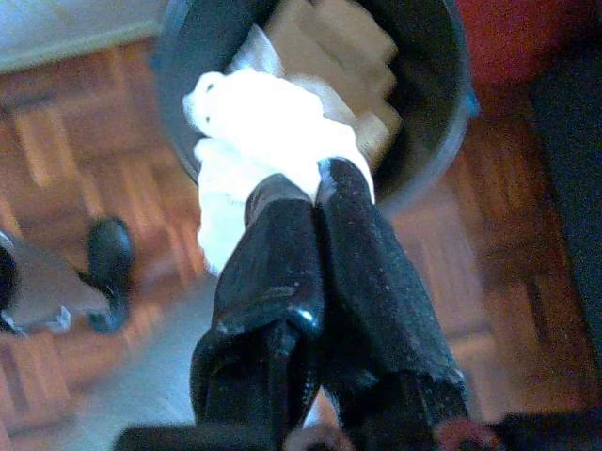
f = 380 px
Guess how far the point at (97, 169) is from the lens. Answer in inches. Answer in JSON. Answer: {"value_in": 25.2}
Please tell me the depth of the point at (223, 15) as seen from the camera. Answer in inches. Answer in JSON. Answer: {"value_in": 15.6}
How long would a straight line from the point at (223, 15) to the point at (121, 184) be? Answer in inches. Answer in JSON. Answer: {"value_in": 14.4}
Is the point at (506, 160) nearer the camera than the point at (335, 107), or is it the reverse? Answer in JSON. Answer: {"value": "point at (335, 107)"}
what is distance of the point at (333, 213) to the camera
Answer in inches. Answer in JSON. Answer: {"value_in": 2.6}
Estimate, in the real 3D scene, the distance from the point at (335, 107) to the point at (506, 160). Answer in inches. Answer in JSON. Answer: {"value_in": 14.1}
What distance is the point at (130, 20) from the camera at? Answer in inches. Answer in JSON. Answer: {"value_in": 23.0}
What depth does the camera see the point at (121, 184) at? Answer in inches. Answer in JSON. Answer: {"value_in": 25.3}
